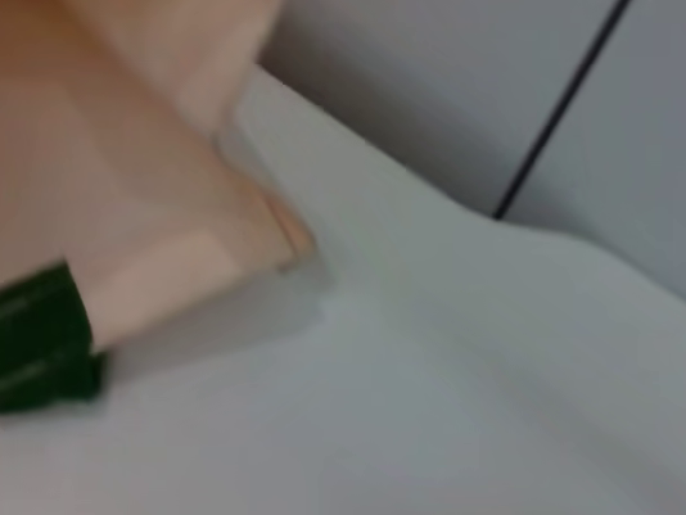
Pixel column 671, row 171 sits 272 mm from the camera.
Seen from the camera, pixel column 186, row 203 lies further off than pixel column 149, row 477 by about 49 mm.
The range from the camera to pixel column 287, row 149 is 304 mm.
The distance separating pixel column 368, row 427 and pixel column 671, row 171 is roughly 137 mm.
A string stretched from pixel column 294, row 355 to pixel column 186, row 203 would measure 67 mm.
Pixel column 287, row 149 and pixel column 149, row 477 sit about 136 mm from each other.
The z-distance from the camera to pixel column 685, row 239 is 284 mm.
